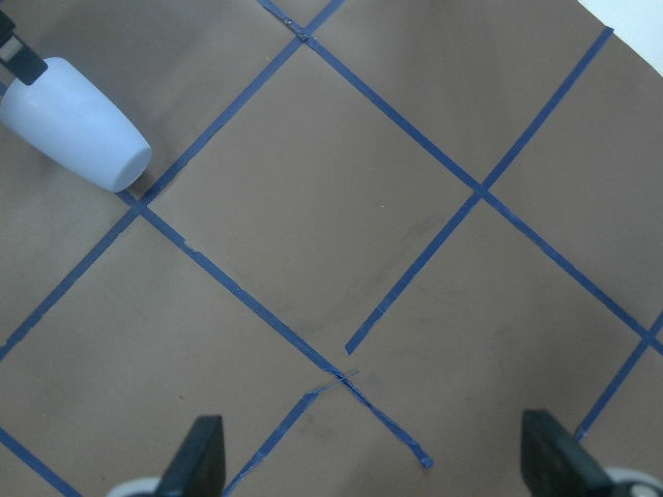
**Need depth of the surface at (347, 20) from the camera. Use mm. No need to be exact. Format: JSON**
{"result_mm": 497}

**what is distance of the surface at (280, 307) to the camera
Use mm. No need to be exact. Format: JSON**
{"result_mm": 471}

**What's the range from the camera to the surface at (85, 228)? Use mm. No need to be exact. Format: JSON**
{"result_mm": 461}

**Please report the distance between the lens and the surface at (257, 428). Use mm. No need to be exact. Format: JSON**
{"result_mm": 461}

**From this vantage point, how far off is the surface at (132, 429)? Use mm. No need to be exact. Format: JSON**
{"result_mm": 451}

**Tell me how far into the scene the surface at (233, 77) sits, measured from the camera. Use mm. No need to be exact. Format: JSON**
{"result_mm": 483}

